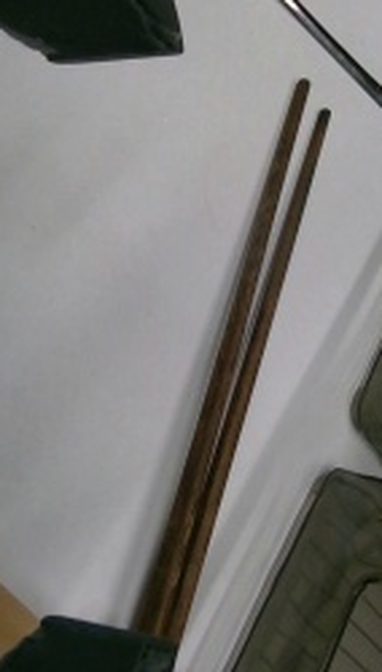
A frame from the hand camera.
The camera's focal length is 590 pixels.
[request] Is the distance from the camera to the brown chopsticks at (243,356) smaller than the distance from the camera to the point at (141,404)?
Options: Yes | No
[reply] No
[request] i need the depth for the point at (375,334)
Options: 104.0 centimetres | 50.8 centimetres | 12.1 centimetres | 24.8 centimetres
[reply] 24.8 centimetres
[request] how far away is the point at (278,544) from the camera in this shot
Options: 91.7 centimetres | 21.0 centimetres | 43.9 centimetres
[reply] 21.0 centimetres
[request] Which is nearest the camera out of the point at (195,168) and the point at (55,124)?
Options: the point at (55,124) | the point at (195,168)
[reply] the point at (55,124)
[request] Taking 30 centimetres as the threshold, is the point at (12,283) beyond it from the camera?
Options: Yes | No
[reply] No
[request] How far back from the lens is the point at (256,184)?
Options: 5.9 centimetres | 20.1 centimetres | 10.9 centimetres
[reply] 20.1 centimetres
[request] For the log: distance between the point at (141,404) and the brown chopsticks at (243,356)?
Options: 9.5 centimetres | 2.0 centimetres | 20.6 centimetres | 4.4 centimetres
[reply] 4.4 centimetres
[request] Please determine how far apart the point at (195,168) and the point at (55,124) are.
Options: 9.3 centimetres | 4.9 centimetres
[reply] 4.9 centimetres
